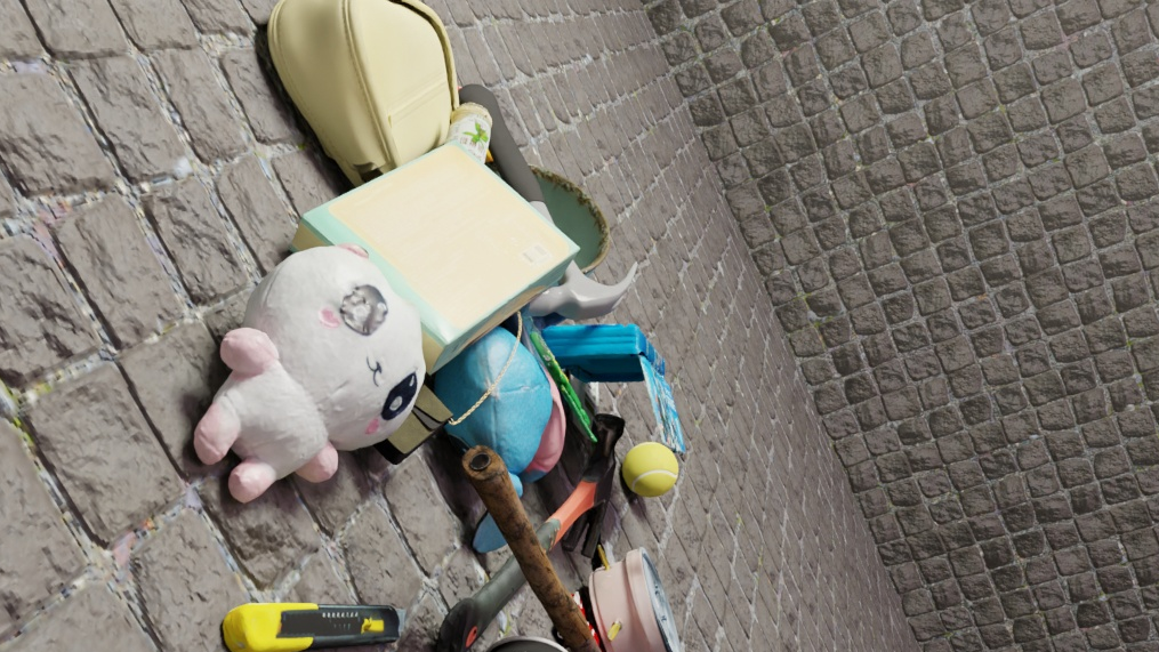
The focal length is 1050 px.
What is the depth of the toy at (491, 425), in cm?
89.8
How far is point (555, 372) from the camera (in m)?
0.895
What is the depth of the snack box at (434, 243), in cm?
80.6
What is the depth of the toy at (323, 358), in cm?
65.0
